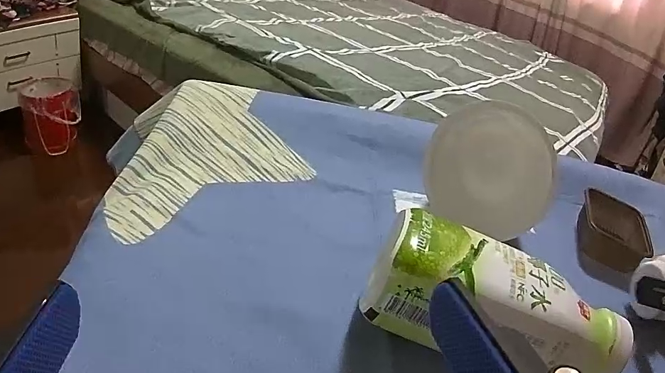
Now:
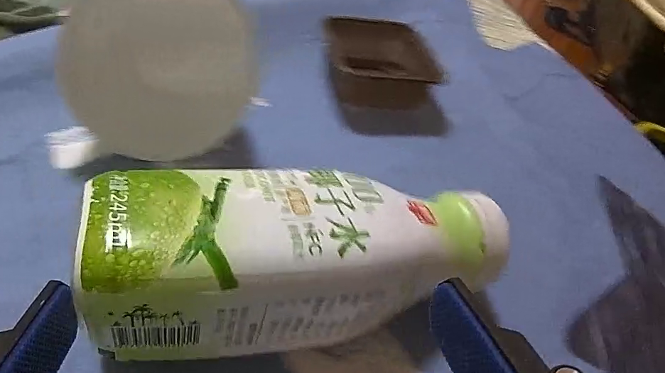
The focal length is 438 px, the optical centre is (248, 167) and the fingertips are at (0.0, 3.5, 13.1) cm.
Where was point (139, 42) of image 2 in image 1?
[471, 157]
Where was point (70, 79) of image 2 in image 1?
[431, 163]
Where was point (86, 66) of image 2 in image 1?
[439, 159]
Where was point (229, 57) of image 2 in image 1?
[532, 193]
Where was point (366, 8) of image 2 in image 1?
[616, 190]
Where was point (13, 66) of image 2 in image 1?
[374, 132]
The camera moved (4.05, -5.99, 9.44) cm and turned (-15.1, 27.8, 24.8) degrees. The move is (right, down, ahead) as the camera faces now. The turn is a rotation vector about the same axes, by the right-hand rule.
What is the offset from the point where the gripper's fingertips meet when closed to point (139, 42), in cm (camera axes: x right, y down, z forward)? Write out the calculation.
Same point in image 1: (471, 157)
Lens distortion: too large to triangulate
Depth by eye ≈ 17.9 cm
Right of the camera ≈ -4.7 cm
Down from the camera ≈ -5.4 cm
From the fingertips = (right, down, depth) - fingertips = (-4.7, -5.4, 17.9) - (0.0, 3.5, 13.1) = (-4.7, -8.9, 4.8) cm
Would closing now pinch that exact spot? no
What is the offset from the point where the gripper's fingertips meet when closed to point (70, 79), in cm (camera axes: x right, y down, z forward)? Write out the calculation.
Same point in image 1: (431, 163)
Lens distortion: too large to triangulate
Depth by eye ≈ 18.3 cm
Right of the camera ≈ -8.0 cm
Down from the camera ≈ -4.0 cm
From the fingertips = (right, down, depth) - fingertips = (-8.0, -4.0, 18.3) - (0.0, 3.5, 13.1) = (-8.0, -7.5, 5.2) cm
Would closing now pinch that exact spot? no
